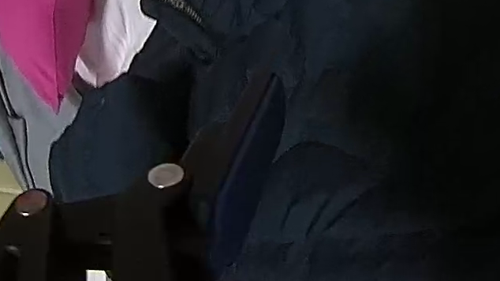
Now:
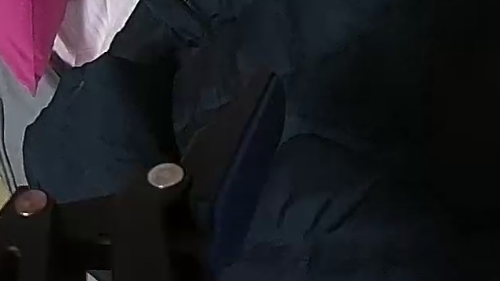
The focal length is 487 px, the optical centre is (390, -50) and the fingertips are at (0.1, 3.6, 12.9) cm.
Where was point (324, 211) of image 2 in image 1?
[322, 210]
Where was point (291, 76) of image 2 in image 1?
[294, 88]
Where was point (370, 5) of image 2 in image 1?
[363, 26]
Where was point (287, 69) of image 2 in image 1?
[291, 83]
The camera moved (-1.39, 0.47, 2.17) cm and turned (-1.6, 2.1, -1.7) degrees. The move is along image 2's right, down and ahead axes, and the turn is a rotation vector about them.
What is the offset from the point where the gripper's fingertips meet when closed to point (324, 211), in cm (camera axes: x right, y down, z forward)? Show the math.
Match in image 1: (322, 210)
Lens distortion: large, but it mostly cancels out here
Without the rotation = (322, 210) rotated by (1.6, -2.1, 1.7) degrees = (297, 192)
Shift in x = 297 - 324 = -27 px
Pixels from centre = 297 - 390 = -93 px
Depth = (focal length * move right - pixels from centre * move ahead) / shift = (487 * (-1.39) - (-93) * 2.17) / (-27) = (-676.93 - (-201.81)) / (-27) = -475.12 / (-27) = 17.6 cm
Right of the camera ≈ -2.7 cm
Down from the camera ≈ 10.6 cm
From the fingertips = (right, down, depth) - fingertips = (-2.7, 10.6, 17.6) - (0.1, 3.6, 12.9) = (-2.8, 7.0, 4.7) cm
Would closing now pinch that exact spot? no
